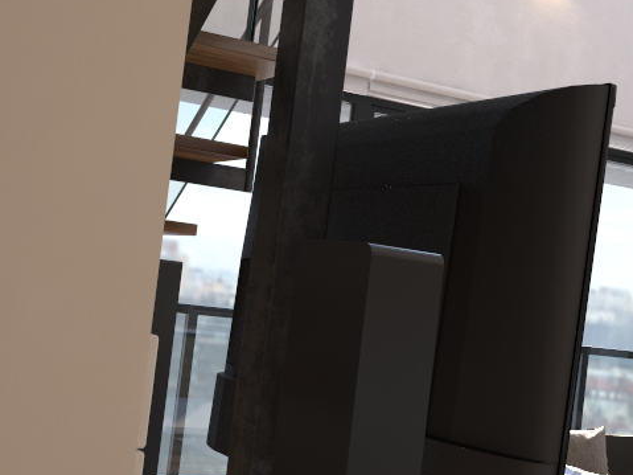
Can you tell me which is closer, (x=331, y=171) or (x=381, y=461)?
(x=381, y=461)

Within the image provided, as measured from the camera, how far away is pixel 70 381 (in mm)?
529

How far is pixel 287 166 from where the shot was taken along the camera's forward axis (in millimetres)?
2112

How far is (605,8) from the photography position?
5.74 m

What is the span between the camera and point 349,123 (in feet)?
7.60

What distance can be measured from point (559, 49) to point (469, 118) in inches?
153

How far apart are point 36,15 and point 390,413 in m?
0.61

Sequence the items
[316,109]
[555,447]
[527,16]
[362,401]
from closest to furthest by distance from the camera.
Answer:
[362,401]
[555,447]
[316,109]
[527,16]

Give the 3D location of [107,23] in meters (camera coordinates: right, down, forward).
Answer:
(-0.09, -0.10, 0.54)

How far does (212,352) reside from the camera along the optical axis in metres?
4.88

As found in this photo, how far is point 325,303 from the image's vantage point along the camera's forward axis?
3.51 ft

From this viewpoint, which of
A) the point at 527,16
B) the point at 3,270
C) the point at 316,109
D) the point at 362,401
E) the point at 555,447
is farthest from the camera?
the point at 527,16

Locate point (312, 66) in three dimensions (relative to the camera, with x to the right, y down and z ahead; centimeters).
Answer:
(-1, -31, 213)

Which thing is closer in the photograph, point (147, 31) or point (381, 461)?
point (147, 31)

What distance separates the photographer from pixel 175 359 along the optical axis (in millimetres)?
4807

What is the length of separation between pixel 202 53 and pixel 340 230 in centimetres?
56

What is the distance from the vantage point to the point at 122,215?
540 mm

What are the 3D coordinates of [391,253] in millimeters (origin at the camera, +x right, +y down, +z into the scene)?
(67, 14, 1042)

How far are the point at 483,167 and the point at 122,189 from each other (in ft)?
4.46

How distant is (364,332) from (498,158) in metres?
0.86

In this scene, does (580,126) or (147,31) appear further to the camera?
(580,126)

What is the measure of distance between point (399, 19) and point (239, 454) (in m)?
3.40

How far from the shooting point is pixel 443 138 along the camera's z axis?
6.45ft
